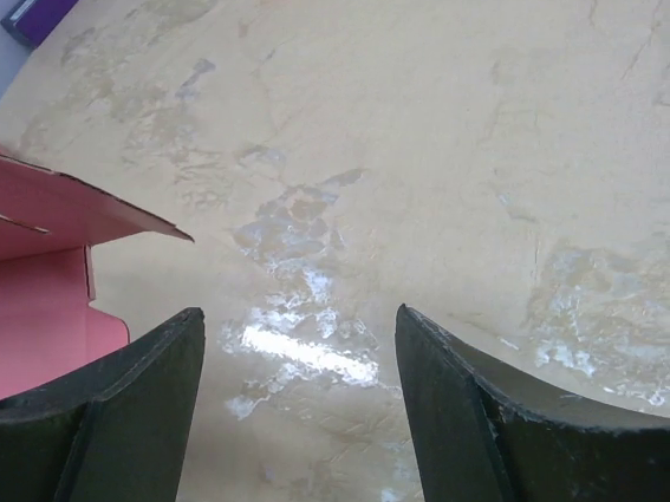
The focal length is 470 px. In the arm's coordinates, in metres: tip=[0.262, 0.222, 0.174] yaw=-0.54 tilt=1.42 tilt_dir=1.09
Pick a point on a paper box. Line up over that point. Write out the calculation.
Paper box: at (6, 229)
Going straight down, the gripper lands at: (401, 416)
Gap right in the image ≈ -0.097 m
Gap up in the image ≈ 0.033 m
Image right, in the arm's axes = (cos(yaw), sin(yaw)) = (cos(-0.54), sin(-0.54)) = (0.858, -0.514)
Image up, in the arm's axes = (-sin(yaw), cos(yaw)) = (0.514, 0.858)
Move = gap right · image right + gap up · image up = -0.097 · (0.858, -0.514) + 0.033 · (0.514, 0.858) = (-0.066, 0.078) m
Goal = tip + move = (0.262, 0.222) + (-0.066, 0.078) = (0.196, 0.300) m
Length of the move = √((-0.066)² + 0.078²) = 0.102 m
Lined up already (within 0.02 m)? 0.102 ≥ 0.02, so no
